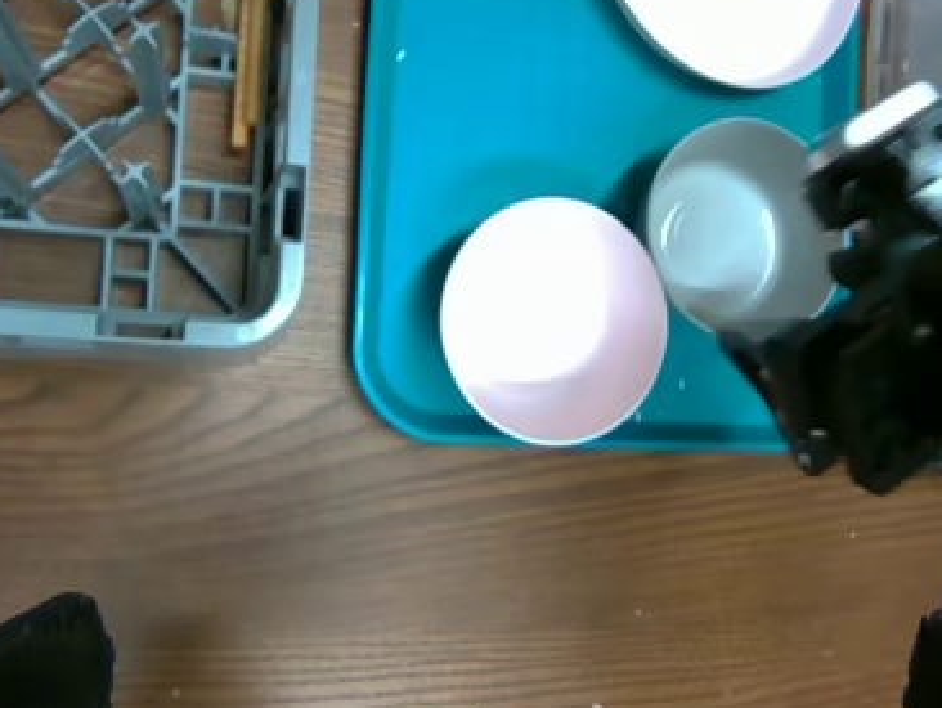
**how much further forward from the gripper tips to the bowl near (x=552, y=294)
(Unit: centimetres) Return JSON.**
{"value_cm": 33.0}

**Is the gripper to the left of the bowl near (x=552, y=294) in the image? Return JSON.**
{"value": true}

